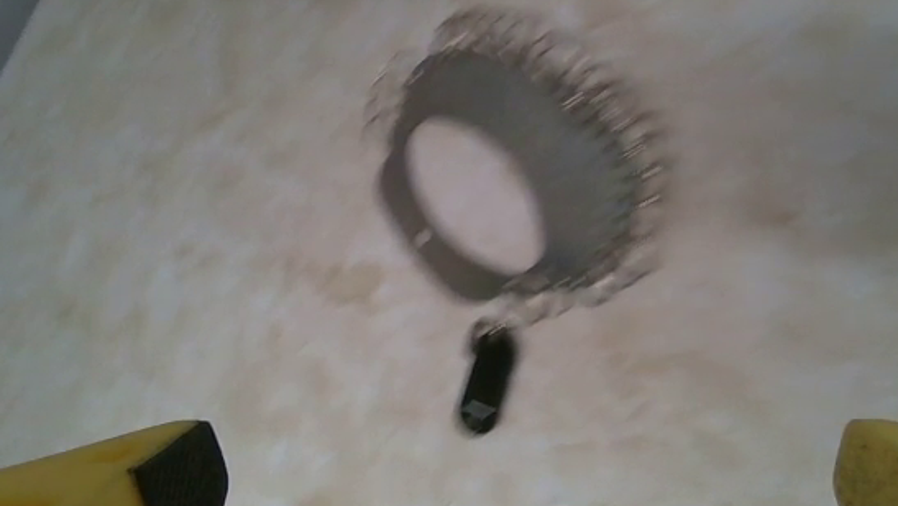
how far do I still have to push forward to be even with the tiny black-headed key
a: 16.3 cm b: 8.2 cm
a
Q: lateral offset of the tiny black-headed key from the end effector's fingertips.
1.8 cm to the left
